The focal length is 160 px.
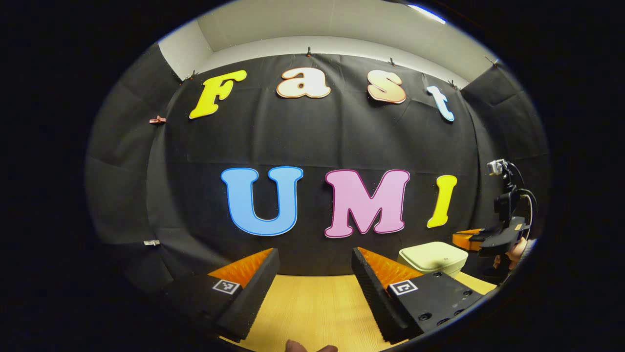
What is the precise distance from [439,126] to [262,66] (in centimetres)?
97.7

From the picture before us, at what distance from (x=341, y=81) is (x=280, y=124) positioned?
1.192ft

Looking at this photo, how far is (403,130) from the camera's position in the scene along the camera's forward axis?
1.879 feet

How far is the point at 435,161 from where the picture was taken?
1.897 feet

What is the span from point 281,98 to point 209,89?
0.438 meters

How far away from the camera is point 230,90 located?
0.570m

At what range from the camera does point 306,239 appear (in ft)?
1.903

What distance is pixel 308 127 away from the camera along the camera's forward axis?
1.887ft

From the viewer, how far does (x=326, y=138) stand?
0.576m

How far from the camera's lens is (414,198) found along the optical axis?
1.866ft

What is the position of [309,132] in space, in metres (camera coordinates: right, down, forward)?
(-0.013, -0.187, 0.575)

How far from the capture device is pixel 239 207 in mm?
561

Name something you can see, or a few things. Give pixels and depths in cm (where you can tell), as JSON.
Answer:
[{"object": "pale wood table", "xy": [312, 308]}, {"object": "cream garbage bin", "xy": [431, 258]}, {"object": "small square black-and-white marker", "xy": [226, 286], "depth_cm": 5.3}]

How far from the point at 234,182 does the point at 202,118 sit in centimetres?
40.6

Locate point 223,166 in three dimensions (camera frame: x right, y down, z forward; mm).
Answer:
(-362, -46, 563)
